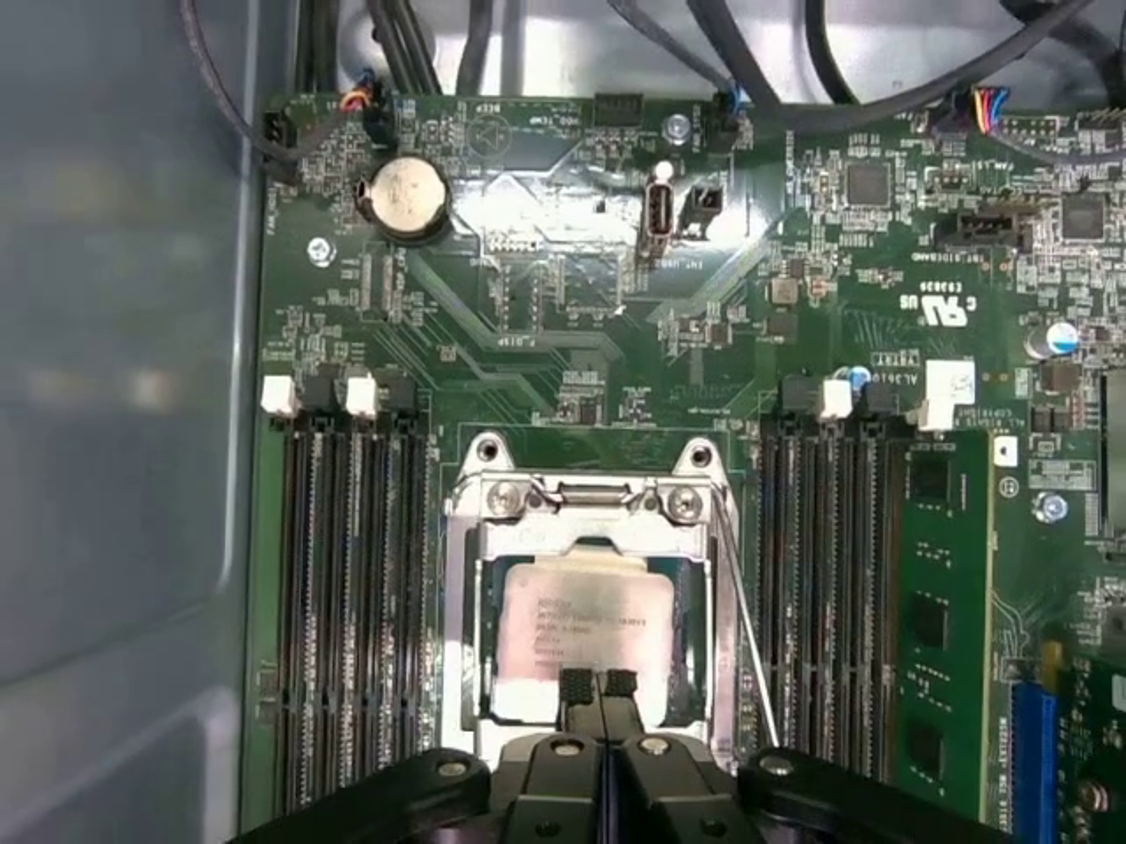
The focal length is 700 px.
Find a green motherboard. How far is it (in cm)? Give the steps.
Position in the image: (643, 280)
Edge pixels: (257, 458), (1112, 472)
Apparent size = √((1112 - 257)² + (472 - 458)²) = 855 px
Actual size ≈ 22.6 cm
Depth = focal length · actual size / apparent size = 700 · 22.6 / 855 = 18.5 cm
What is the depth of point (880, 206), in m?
0.186
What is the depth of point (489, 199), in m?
0.187
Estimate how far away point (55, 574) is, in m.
0.118
